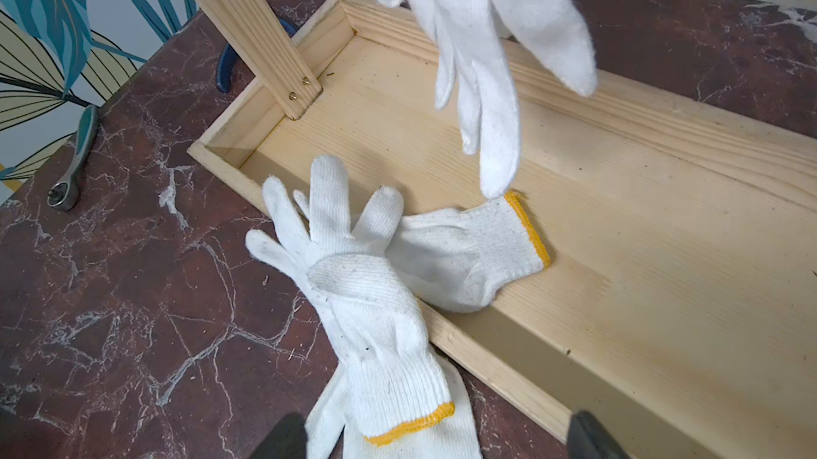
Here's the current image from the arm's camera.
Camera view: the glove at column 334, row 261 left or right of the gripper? left
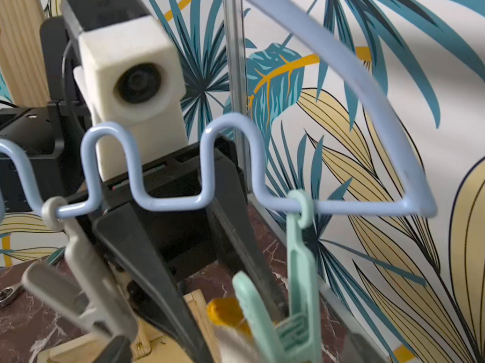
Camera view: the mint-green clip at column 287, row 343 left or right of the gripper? right
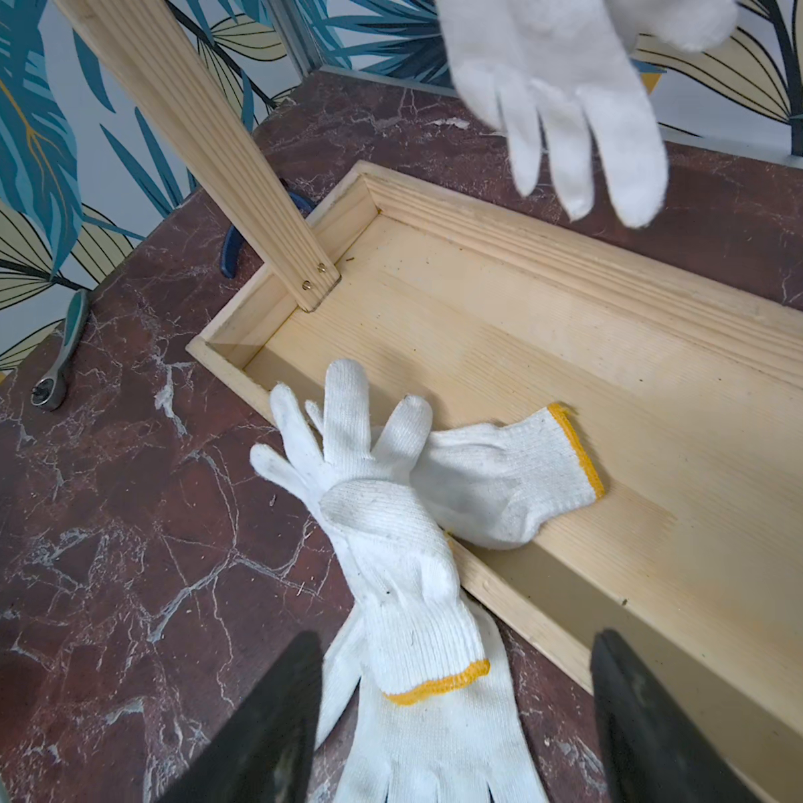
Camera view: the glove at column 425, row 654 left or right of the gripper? left
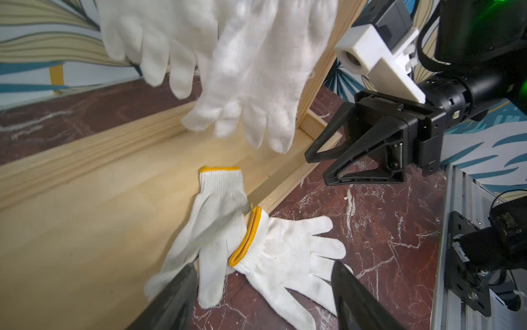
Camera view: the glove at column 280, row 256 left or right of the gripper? right
